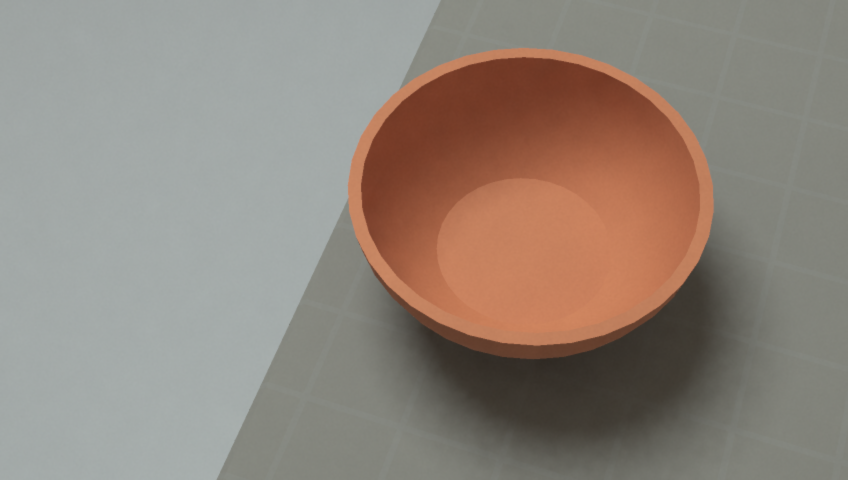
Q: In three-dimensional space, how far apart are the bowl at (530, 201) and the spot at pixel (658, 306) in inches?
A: About 2.3 in apart.
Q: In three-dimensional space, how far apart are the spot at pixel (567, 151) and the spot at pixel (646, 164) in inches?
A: About 0.9 in apart.
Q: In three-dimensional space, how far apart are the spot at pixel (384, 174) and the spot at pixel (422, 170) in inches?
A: About 0.5 in apart.
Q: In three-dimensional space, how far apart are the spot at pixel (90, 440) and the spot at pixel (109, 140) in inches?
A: About 15.3 in apart.
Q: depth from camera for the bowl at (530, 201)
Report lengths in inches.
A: I'd estimate 12.3 in.
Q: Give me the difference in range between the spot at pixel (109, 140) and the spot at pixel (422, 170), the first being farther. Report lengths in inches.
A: Looks like 46.1 in.
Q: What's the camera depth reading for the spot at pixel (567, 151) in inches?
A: It's roughly 12.4 in from the lens.
